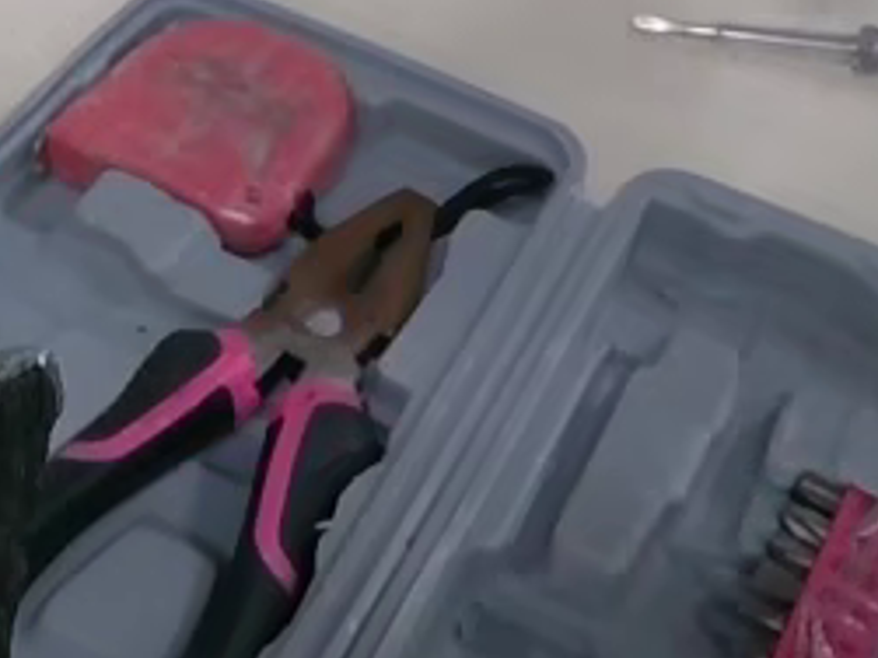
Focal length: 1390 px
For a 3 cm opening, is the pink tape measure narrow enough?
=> No.
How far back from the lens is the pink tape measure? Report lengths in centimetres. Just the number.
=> 32.0
